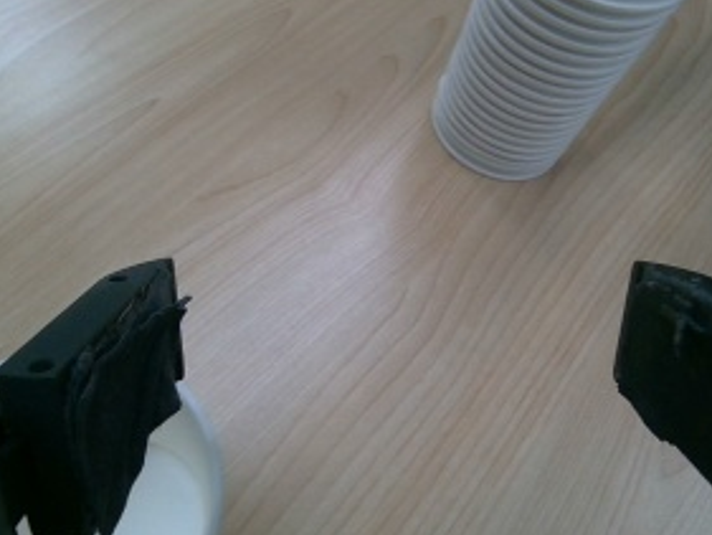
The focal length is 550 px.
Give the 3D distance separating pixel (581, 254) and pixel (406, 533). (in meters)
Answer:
The distance is about 0.154 meters.
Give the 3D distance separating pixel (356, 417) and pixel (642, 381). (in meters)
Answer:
The distance is about 0.136 meters.
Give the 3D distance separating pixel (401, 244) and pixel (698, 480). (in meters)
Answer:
The distance is about 0.157 meters.
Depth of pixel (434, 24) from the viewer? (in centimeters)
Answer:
32.8 centimeters or so.
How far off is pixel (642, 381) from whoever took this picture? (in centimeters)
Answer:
I'd say 9.2 centimeters.
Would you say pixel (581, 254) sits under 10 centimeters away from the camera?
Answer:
No.
